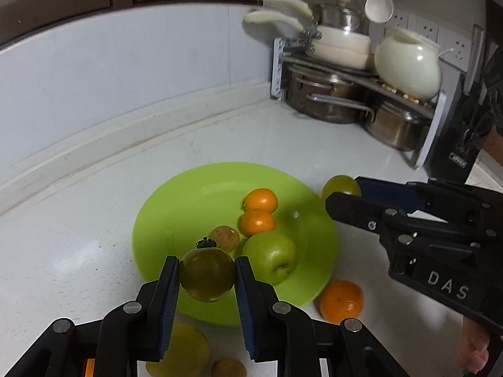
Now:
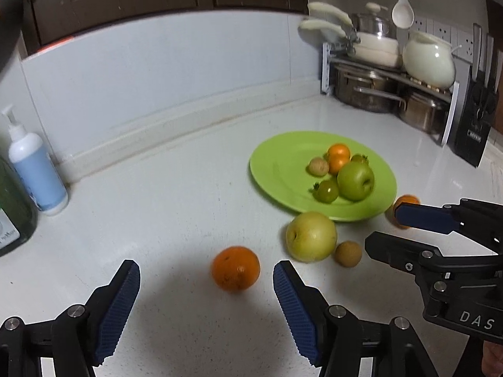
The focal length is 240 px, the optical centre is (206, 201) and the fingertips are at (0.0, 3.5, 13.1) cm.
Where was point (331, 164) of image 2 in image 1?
[246, 222]
